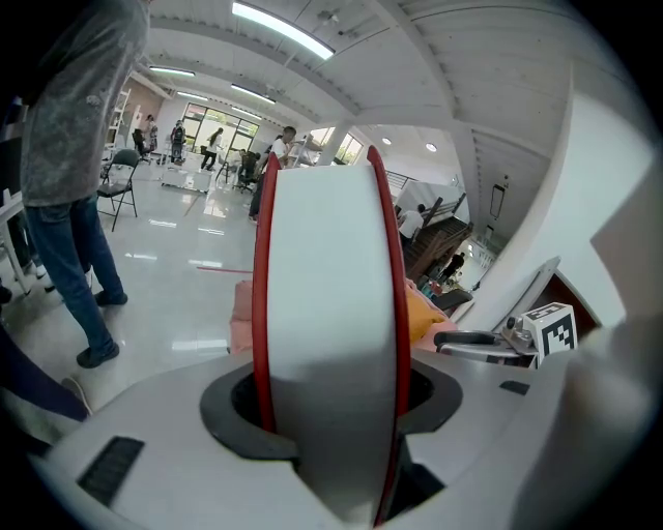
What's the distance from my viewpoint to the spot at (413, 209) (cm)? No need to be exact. 405 centimetres or so.
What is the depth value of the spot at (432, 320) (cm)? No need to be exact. It's 51 centimetres away.
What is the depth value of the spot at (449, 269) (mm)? Estimated at 4747 millimetres.
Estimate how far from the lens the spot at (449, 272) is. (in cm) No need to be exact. Roughly 475 centimetres.
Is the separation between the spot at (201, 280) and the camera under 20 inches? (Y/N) N
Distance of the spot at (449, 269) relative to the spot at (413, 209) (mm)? I get 2569 millimetres.
